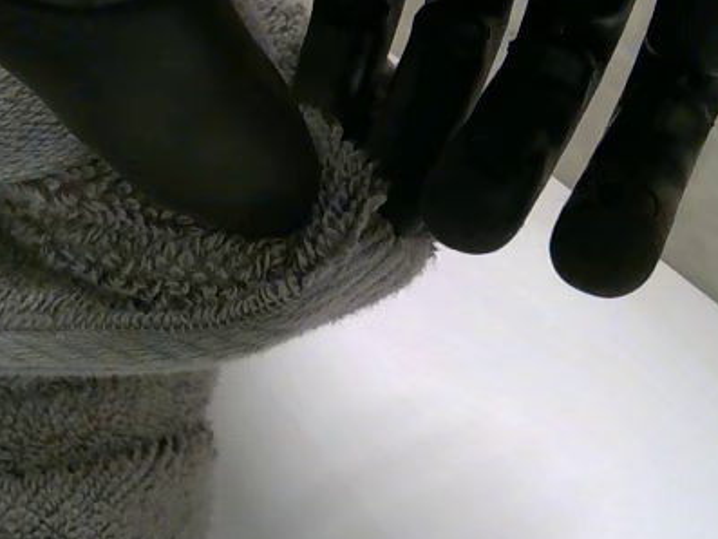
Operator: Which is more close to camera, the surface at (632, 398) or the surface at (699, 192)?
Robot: the surface at (632, 398)
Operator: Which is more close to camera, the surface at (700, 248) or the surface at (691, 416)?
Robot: the surface at (691, 416)
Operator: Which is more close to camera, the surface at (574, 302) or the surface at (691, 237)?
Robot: the surface at (574, 302)
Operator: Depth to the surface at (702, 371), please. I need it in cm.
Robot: about 53.5 centimeters
